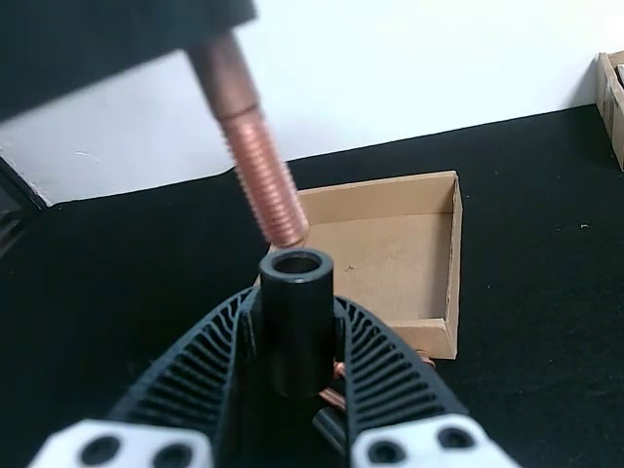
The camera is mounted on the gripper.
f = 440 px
Q: For my lab report, what is the width of the black sleeve, in mm? Answer in JSON.
A: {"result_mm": 19}
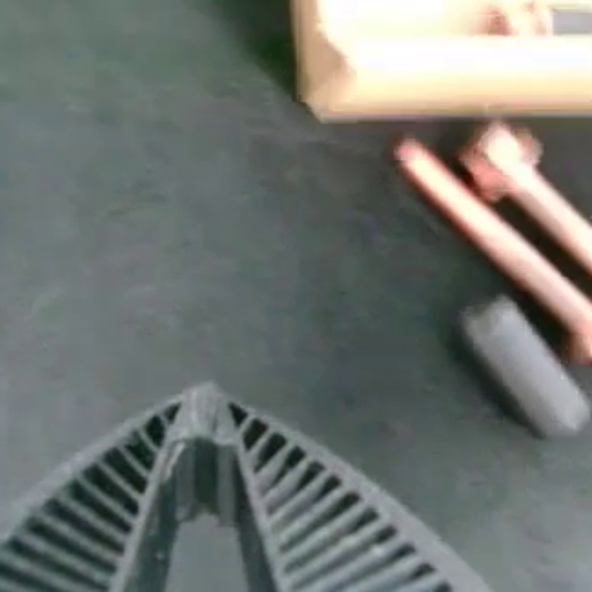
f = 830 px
Q: For my lab report, what is the width of the loose sleeve, in mm? Answer in JSON.
A: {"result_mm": 18}
